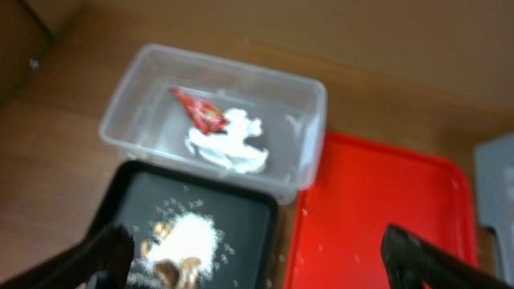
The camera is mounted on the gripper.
(1) Robot, how far forward along the approach axis is the red wrapper at [206, 116] from your fingertips? (Unit: centimeters)
Solution: 37.6
(2) Project the fingertip-to-black tray at [242, 209] vector onto the approach axis: how long is it? (Unit: centimeters)
Solution: 27.7
(3) What lateral offset separates the black tray at [242, 209] from the gripper's fingertips? (Unit: centimeters) Use signs: + is right.
Solution: -2.6
(4) Estimate how far the red wrapper at [206, 116] sits to the left or right of the gripper tips. (Unit: centimeters) Use signs: + is right.
Solution: -9.3
